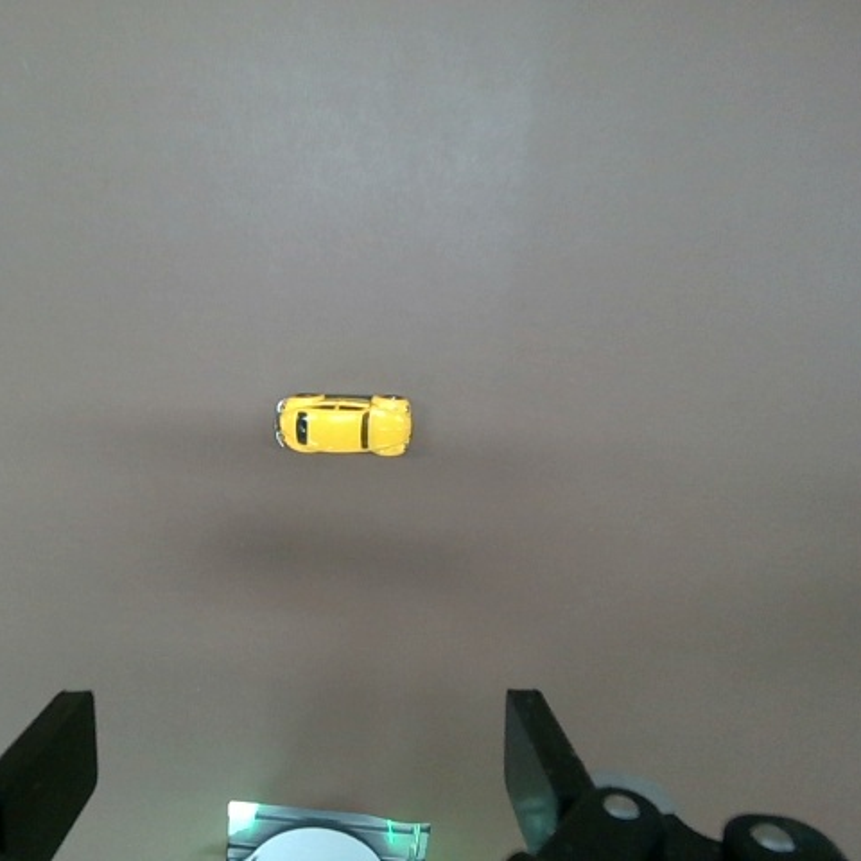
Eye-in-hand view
* **fingertip-to-car at (x=343, y=424) distance (cm):** 39
